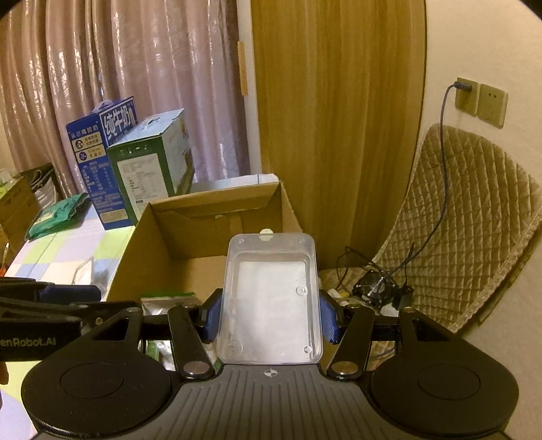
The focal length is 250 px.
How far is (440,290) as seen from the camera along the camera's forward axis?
53.7 cm

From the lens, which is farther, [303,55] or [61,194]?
[61,194]

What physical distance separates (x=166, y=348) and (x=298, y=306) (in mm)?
181

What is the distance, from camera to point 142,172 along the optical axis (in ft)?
1.487

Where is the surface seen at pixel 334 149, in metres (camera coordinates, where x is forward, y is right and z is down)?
(0.666, 0.179, -0.239)

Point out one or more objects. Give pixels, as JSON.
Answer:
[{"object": "clear rectangular plastic tray", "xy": [271, 294]}]

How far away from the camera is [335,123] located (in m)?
0.619

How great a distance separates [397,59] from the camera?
50.9cm

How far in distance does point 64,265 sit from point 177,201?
36.1 centimetres

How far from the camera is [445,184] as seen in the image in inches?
20.32

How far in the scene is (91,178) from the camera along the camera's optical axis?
1.463 feet

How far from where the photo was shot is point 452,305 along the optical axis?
48.7 centimetres

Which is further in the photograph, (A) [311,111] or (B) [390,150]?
(B) [390,150]

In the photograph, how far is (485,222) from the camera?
395 mm

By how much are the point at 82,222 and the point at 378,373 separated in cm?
75.6

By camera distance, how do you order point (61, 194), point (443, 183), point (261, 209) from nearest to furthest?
1. point (261, 209)
2. point (443, 183)
3. point (61, 194)

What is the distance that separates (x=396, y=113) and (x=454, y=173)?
0.255 metres

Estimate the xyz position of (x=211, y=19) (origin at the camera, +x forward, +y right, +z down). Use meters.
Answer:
(0.928, -0.301, -1.102)
